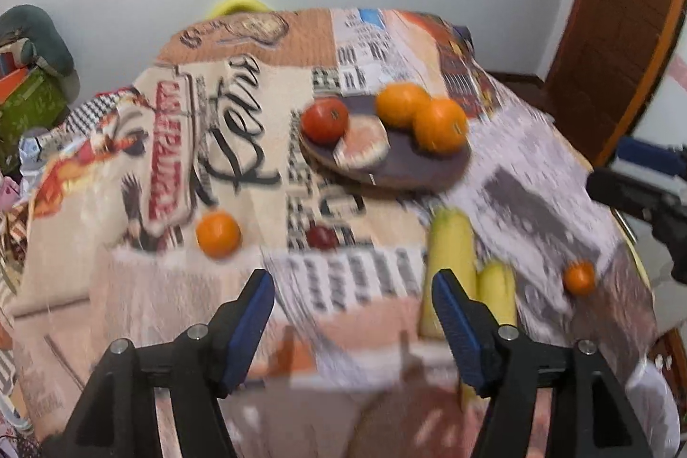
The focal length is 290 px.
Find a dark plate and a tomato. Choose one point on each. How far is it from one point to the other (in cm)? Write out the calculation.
Dark plate: at (407, 168), depth ≈ 29.4 cm
Tomato: at (325, 119), depth ≈ 27.1 cm
Gap across the image ≈ 9.3 cm
Depth gap = 29.4 − 27.1 = 2.3 cm
Straight-line distance = √(gap across the image² + depth gap²) = √(9.3² + 2.3²) = 9.6 cm
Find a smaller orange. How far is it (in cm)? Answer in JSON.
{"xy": [217, 232], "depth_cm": 20.8}
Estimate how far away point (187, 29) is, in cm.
41.6
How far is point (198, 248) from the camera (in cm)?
21.9
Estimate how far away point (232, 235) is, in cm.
21.5
